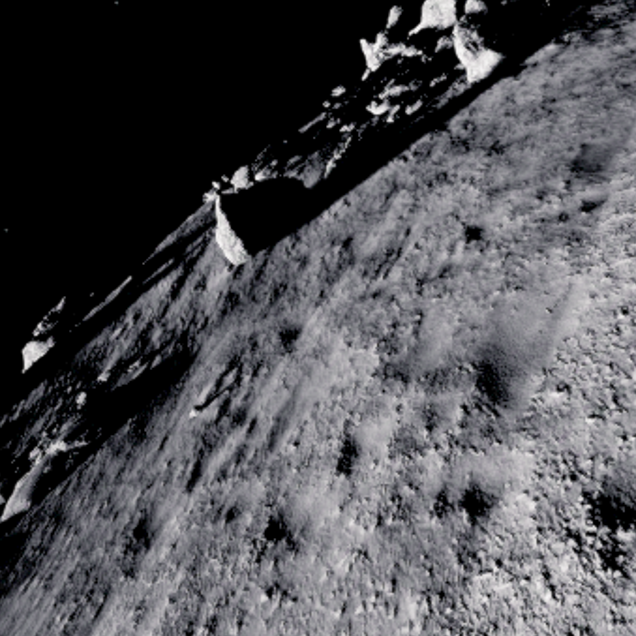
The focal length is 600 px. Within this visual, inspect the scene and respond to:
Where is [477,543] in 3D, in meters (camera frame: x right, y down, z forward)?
(1.13, 1.54, 4.35)

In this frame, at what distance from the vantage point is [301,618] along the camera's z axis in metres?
5.31

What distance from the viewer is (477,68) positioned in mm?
18069

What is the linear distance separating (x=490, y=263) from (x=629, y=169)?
6.86ft

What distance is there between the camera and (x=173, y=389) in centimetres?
1445

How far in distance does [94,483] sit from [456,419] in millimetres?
9876

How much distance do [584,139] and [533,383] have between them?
5402mm

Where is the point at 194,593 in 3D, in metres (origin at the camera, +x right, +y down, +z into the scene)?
(-1.27, 2.89, 7.12)

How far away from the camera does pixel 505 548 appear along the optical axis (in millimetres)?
4045

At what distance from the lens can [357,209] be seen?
15.5 meters

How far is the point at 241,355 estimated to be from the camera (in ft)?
43.0

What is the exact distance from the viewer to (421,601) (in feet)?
14.4

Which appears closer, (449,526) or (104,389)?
(449,526)

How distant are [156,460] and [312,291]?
14.3 ft

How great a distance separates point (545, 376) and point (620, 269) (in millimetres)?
1304

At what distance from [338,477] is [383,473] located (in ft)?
2.53

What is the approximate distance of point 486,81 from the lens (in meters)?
17.3

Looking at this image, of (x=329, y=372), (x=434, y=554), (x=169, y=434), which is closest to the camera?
(x=434, y=554)

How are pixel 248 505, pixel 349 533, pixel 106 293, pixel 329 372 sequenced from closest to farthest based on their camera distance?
pixel 349 533 → pixel 248 505 → pixel 329 372 → pixel 106 293

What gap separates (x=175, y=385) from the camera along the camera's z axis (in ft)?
47.7

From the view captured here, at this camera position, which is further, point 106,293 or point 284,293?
point 106,293

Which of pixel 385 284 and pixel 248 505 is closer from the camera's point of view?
pixel 248 505

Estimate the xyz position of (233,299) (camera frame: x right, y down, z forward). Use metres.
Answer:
(-2.18, -0.60, 16.39)
